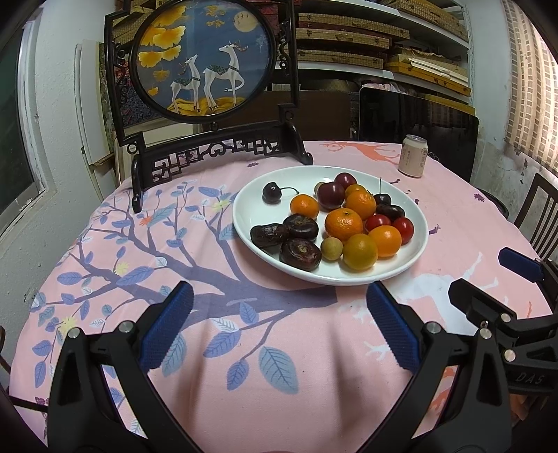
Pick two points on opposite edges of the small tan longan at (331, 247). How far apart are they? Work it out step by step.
Real size ≈ 2.6 cm
Endpoints: (327, 261), (335, 237)
Apparent size = sqrt((335 - 327)^2 + (261 - 237)^2) = 25 px
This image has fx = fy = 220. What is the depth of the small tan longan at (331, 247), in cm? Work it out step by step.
Distance = focal length * real size / apparent size = 220 * 2.6 / 25 = 22.9 cm
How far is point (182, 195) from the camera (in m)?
0.368
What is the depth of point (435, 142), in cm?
111.4
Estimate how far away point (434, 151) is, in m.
1.143
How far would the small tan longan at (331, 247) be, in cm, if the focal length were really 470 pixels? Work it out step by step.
Distance = focal length * real size / apparent size = 470 * 2.6 / 25 = 48.9 cm
